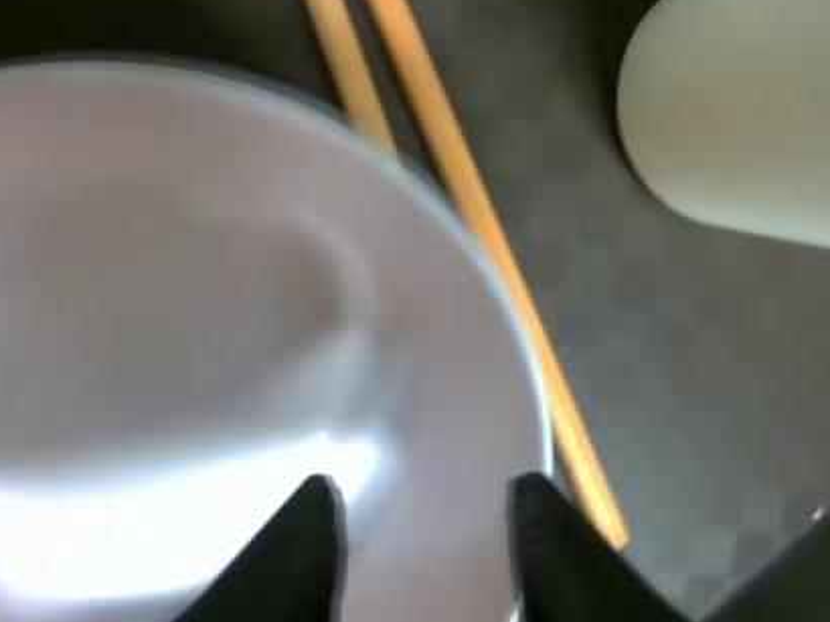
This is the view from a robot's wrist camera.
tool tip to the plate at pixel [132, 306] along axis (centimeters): 4
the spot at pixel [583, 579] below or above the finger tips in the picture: below
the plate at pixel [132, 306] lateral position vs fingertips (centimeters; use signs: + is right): -5
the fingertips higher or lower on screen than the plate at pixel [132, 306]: lower
